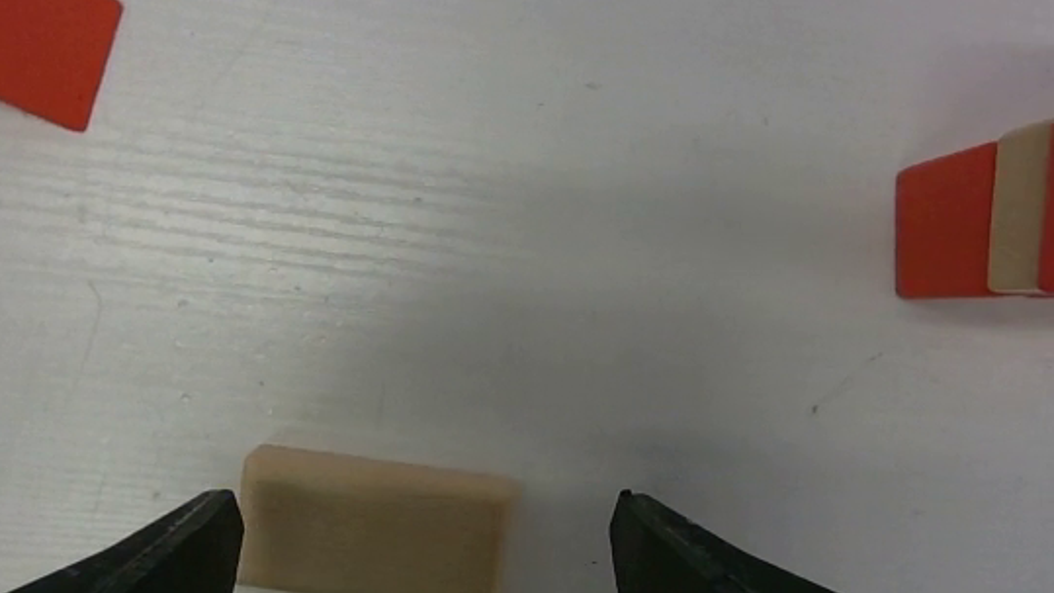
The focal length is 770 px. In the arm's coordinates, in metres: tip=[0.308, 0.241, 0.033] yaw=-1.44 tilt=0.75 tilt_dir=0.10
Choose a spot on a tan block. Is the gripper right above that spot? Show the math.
Tan block: at (374, 527)
Where the gripper would land: (419, 479)
Error right in the image ≈ -0.010 m
Error up in the image ≈ -0.011 m
Image right, in the arm's axes = (cos(yaw), sin(yaw)) = (cos(-1.44), sin(-1.44)) = (0.130, -0.991)
Image up, in the arm's axes = (-sin(yaw), cos(yaw)) = (0.991, 0.130)
Move = error right × image right + error up × image up = -0.010 × (0.130, -0.991) + (-0.011) × (0.991, 0.130) = (-0.012, 0.008) m
New position = tip + move = (0.308, 0.241) + (-0.012, 0.008) = (0.296, 0.249) m
Distance to move = √((-0.012)² + 0.008²) = 0.014 m
Lined up (within 0.02 m)? 0.014 < 0.02, so yes
